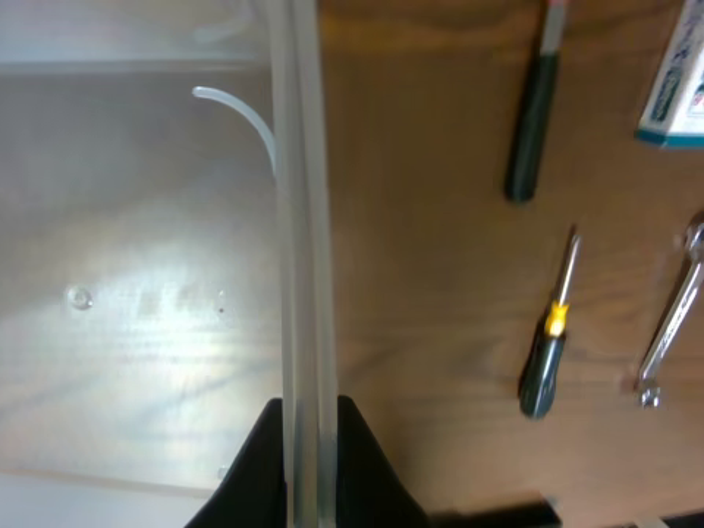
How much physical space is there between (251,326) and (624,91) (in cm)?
25.5

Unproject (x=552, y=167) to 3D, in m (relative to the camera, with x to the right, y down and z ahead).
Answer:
(0.118, -0.057, 0.296)

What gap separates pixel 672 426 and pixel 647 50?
1.138 feet

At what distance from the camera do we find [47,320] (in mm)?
245

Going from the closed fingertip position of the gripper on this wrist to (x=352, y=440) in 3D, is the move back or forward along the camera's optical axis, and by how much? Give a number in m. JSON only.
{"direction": "back", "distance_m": 0.021}

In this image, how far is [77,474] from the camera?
0.977 ft

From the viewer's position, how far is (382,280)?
29.8 centimetres

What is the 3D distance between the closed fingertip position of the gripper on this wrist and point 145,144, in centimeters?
18.0

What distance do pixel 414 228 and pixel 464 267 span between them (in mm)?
48

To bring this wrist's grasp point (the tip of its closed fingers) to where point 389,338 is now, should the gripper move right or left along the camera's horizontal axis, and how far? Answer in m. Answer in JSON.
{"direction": "right", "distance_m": 0.034}

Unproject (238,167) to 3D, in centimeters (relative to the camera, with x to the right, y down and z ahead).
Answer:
(-5.9, -4.9, 23.9)

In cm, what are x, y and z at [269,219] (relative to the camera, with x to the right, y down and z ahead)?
(-4.6, -2.4, 25.8)

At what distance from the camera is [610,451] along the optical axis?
45.6 centimetres

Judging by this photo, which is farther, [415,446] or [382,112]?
[415,446]

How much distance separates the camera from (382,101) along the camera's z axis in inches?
9.73

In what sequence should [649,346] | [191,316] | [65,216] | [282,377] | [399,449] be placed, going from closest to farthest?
1. [65,216]
2. [191,316]
3. [282,377]
4. [399,449]
5. [649,346]

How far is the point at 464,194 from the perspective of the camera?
0.287 metres

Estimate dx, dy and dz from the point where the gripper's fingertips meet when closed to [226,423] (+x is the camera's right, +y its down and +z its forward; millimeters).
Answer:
(-74, 73, 220)

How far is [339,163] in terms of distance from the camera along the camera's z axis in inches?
10.06

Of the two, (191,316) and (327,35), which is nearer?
(327,35)

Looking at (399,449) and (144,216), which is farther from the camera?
(399,449)

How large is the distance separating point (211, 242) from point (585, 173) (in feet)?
0.749

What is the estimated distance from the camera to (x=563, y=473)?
45.3 cm

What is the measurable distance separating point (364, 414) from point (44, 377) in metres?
0.211

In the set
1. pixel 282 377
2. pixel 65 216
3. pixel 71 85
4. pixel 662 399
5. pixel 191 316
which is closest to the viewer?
pixel 71 85

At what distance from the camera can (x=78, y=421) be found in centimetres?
28.0

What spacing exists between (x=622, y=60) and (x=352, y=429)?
11.23 inches
